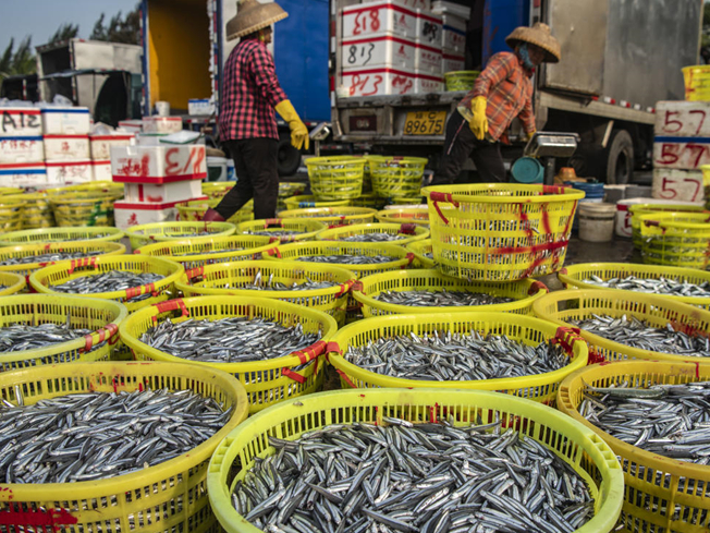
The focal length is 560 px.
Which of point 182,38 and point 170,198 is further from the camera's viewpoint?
point 182,38

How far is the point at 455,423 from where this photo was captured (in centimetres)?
215

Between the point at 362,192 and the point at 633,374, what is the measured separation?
21.6 feet

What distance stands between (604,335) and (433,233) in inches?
49.3

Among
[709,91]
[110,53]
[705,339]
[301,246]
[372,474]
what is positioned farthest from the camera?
[110,53]

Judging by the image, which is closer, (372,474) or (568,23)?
(372,474)

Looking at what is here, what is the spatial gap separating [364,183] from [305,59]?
7378 mm

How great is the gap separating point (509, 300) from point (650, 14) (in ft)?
28.8

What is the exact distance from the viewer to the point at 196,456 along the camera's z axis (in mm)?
1770

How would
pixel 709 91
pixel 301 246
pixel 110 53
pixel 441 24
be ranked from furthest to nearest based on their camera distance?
pixel 110 53, pixel 441 24, pixel 709 91, pixel 301 246

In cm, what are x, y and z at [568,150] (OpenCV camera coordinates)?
(286, -154, 731)

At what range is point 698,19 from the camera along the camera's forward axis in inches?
470

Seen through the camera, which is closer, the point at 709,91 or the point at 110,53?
the point at 709,91

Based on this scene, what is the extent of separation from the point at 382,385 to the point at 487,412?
43cm

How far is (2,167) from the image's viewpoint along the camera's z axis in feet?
35.1

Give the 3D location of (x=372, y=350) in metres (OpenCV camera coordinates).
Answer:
(0.10, 0.44, 2.90)

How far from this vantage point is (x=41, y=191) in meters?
8.85

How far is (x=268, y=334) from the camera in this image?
3.16 m

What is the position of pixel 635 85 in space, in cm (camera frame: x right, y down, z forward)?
(524, -337, 1016)

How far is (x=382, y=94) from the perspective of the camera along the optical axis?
9090 mm

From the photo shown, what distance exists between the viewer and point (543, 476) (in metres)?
1.81

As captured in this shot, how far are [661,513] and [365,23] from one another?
29.0 feet

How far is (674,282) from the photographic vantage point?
164 inches
